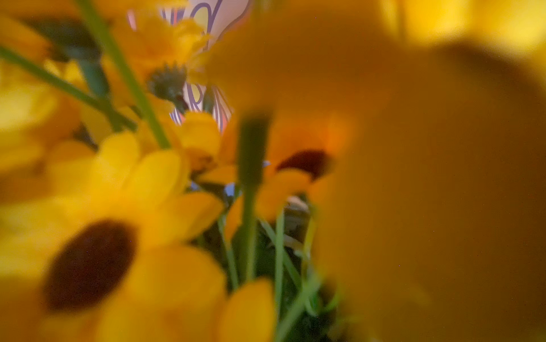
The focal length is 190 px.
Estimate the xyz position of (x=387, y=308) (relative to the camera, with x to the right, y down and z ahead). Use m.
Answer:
(0.044, 0.050, 0.073)

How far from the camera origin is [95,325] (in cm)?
5.8

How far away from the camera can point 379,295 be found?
74 millimetres

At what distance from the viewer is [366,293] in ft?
0.245

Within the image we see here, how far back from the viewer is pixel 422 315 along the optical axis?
6.4cm

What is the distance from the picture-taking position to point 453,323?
0.223 feet

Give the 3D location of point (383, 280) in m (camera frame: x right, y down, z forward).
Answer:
(0.042, 0.040, 0.074)

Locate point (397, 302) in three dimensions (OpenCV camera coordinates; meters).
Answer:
(0.049, 0.050, 0.076)

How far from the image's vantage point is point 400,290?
0.239 ft

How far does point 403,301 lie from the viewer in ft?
0.248

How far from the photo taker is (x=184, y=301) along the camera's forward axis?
0.061m

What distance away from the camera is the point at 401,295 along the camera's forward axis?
0.249 feet

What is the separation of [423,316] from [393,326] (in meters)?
0.014
